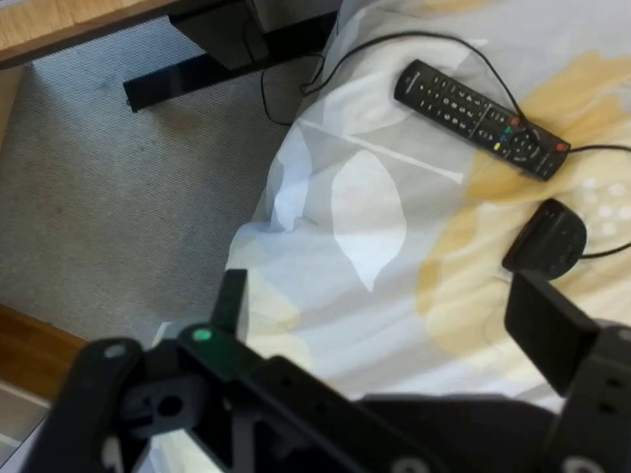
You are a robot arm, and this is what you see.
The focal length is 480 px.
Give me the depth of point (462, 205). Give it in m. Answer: ~0.575 m
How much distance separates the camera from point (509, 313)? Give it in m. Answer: ~0.164 m
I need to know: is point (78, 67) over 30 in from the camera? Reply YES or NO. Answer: YES
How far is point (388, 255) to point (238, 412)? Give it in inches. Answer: ~20.0 in
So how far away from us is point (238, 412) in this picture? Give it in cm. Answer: ~9.3 cm
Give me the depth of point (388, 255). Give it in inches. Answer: ~23.3 in
